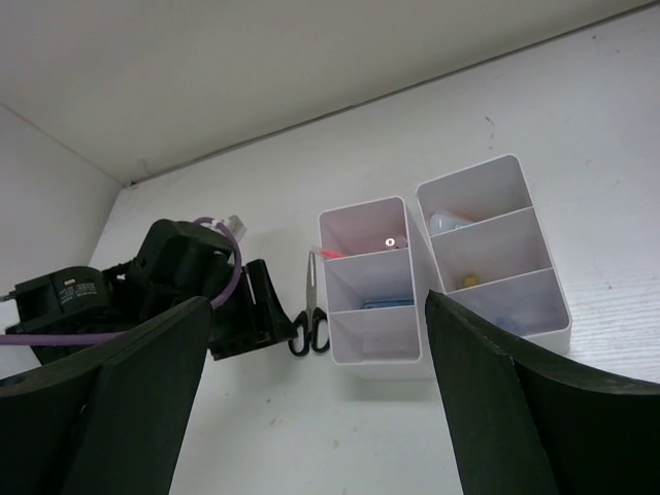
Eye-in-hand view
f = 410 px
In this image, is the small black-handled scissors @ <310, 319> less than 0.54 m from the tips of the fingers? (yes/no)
yes
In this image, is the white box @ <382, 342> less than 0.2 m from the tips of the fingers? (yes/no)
no
